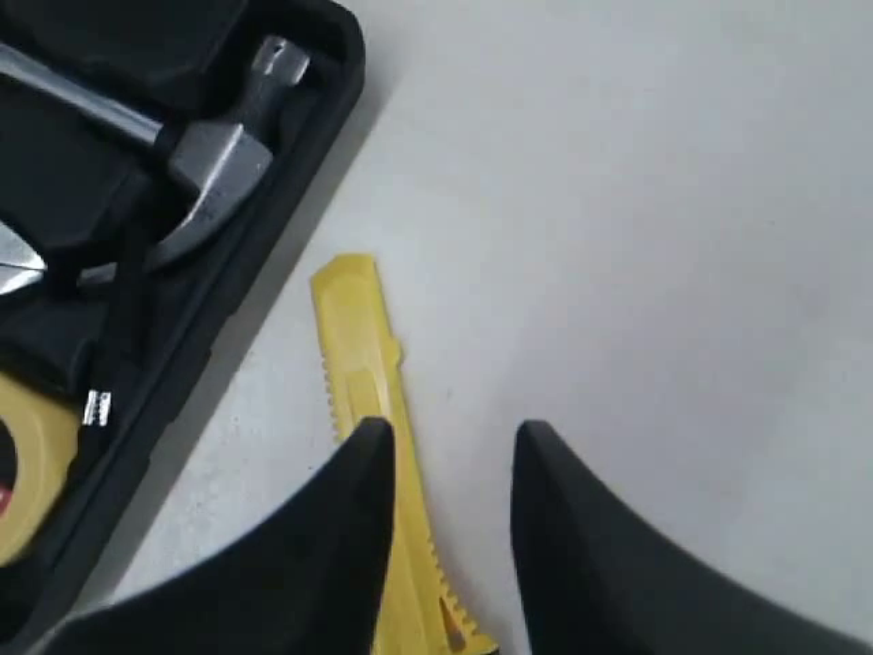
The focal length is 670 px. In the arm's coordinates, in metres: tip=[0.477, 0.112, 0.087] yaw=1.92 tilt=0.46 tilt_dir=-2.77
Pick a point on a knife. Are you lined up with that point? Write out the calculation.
Knife: pixel (366, 360)
Where the gripper would land: (436, 437)
Gap right in the image: about -0.023 m
Gap up in the image: about 0.024 m
Image right, in the arm's axes = (cos(yaw), sin(yaw)) = (cos(1.92), sin(1.92)) = (-0.342, 0.940)
Image up, in the arm's axes = (-sin(yaw), cos(yaw)) = (-0.940, -0.342)
Move = gap right * image right + gap up * image up = -0.023 * (-0.342, 0.940) + 0.024 * (-0.940, -0.342) = (-0.015, -0.030) m
Goal = tip + move = (0.477, 0.112) + (-0.015, -0.030) = (0.462, 0.082) m
Distance to move = sqrt((-0.015)^2 + (-0.030)^2) = 0.034 m
Lined up (within 0.02 m)? 0.034 >= 0.02, so no
